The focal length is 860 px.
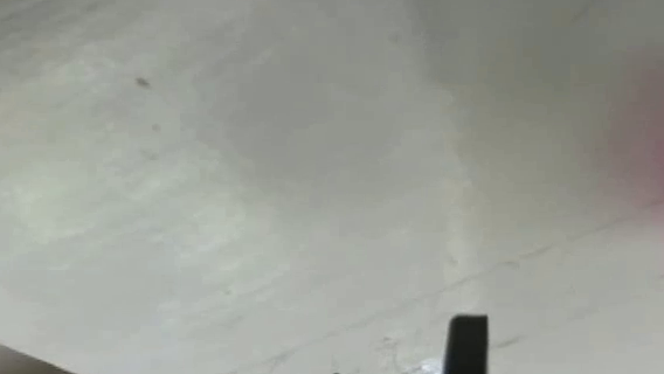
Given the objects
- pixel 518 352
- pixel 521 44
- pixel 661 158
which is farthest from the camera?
pixel 518 352

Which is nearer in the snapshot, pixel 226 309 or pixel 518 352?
pixel 226 309

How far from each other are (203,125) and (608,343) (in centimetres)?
13.4

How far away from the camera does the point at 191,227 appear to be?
18.7 cm

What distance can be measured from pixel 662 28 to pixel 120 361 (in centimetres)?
16.5

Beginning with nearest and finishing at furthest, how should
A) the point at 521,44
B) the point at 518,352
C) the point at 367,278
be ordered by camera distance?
the point at 521,44, the point at 367,278, the point at 518,352

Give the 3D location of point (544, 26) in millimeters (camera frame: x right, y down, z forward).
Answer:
(35, -27, 140)

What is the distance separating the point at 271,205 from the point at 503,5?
67 millimetres

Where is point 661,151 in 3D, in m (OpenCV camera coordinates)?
(0.066, -0.008, 0.164)

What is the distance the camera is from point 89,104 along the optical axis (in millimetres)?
157

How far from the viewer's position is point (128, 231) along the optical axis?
0.615ft

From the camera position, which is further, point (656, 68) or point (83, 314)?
point (83, 314)

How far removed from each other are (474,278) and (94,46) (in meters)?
0.100

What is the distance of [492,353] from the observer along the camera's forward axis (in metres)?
0.236

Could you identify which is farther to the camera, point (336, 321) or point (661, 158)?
point (336, 321)

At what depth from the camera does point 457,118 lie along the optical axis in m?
0.158

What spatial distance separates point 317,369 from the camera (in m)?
0.242

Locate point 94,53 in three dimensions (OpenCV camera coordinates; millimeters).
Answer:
(-36, -21, 147)

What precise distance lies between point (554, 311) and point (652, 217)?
0.146ft

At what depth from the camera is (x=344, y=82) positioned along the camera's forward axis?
0.496 feet

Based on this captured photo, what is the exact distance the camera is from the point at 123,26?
0.467ft

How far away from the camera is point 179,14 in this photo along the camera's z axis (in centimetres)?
14.0

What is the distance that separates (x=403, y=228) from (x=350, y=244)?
0.013m
